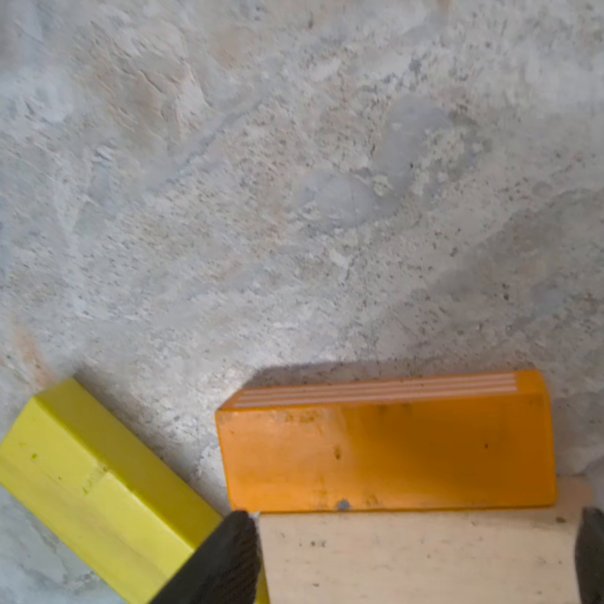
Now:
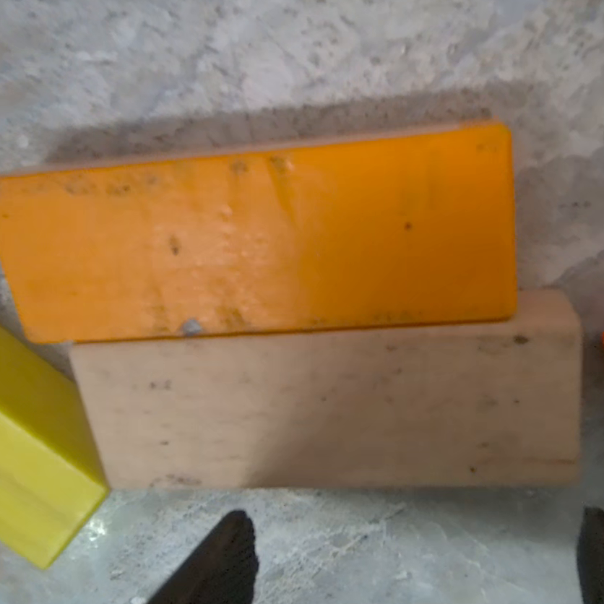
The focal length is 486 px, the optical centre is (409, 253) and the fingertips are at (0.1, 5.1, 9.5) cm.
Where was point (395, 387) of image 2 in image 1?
[477, 550]
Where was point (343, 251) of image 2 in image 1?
[447, 464]
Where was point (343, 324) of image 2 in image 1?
[444, 506]
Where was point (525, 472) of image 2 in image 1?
out of view
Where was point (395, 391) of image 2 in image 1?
[477, 552]
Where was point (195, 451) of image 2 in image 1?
[337, 591]
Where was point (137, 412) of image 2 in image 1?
[300, 562]
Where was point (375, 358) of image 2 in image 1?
[464, 530]
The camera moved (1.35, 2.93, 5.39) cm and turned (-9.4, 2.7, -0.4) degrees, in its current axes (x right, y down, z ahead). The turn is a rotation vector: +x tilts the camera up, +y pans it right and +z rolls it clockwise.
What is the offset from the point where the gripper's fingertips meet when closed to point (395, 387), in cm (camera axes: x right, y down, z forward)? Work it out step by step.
In image 1: (477, 550)
Lens distortion: small, but non-square pixels can throw off triangulation
Estimated depth ≈ 8.3 cm
Right of the camera ≈ -0.2 cm
Down from the camera ≈ 2.1 cm
Offset = (right, down, depth) - fingertips = (-0.2, 2.1, 8.3) - (0.1, 5.1, 9.5) = (-0.3, -3.0, -1.2) cm
Would the fingertips close on that exact spot? no
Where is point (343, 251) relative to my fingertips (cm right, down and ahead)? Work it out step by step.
In image 1: (447, 464)
Lens distortion: small, but non-square pixels can throw off triangulation
Estimated depth ≈ 7.6 cm
Right of the camera = (x - centre x) · depth / focal length = (343 - 409) · 7.6 / 486 = -1.0 cm
Down from the camera = (y - centre y) · depth / focal length = (251 - 253) · 7.6 / 486 = 0.0 cm
Offset = (right, down, depth) - fingertips = (-1.0, 0.0, 7.6) - (0.1, 5.1, 9.5) = (-1.1, -5.1, -1.9) cm
Would the fingertips close on that exact spot? no
